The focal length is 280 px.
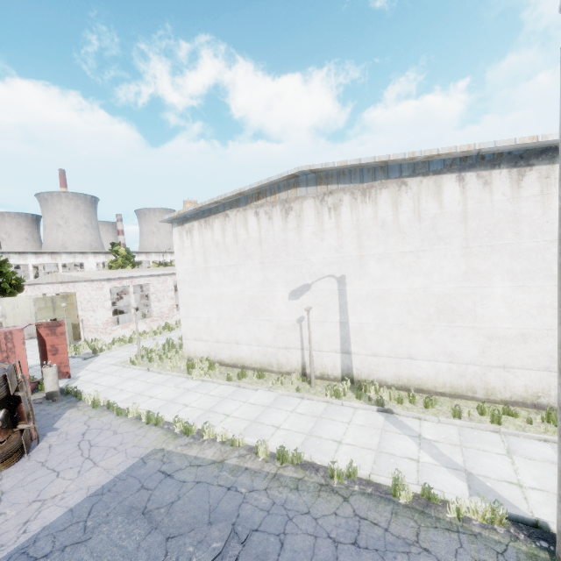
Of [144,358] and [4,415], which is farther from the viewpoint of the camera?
[144,358]

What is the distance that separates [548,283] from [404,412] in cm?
588

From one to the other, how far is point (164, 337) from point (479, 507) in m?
21.2

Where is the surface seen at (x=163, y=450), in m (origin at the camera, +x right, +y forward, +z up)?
(-3.44, 8.23, -4.98)

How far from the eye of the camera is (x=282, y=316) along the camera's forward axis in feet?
42.3

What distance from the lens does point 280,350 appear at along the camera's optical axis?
13.1 metres

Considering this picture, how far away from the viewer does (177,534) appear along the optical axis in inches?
219

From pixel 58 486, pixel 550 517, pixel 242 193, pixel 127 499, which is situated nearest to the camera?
pixel 550 517

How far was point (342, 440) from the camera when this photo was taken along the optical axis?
8.09 metres

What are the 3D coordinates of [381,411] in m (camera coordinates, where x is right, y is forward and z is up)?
(3.39, 9.38, -4.38)

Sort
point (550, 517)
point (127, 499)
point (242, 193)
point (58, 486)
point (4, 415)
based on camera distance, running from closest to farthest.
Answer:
1. point (550, 517)
2. point (127, 499)
3. point (58, 486)
4. point (4, 415)
5. point (242, 193)

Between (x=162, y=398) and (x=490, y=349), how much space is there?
40.5ft

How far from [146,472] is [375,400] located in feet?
24.8

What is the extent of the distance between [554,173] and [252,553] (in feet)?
39.9

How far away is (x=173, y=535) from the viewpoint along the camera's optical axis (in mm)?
5562

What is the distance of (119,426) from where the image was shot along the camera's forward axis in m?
9.70

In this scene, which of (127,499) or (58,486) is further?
(58,486)

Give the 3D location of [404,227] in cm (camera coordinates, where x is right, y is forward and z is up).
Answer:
(451, 1020, 193)

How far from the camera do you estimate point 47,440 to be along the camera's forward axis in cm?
916

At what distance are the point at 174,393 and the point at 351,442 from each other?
762 centimetres

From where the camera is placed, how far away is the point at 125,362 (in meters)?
16.7

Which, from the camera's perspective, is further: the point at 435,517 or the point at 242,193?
the point at 242,193

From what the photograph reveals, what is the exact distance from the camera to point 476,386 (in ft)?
31.5
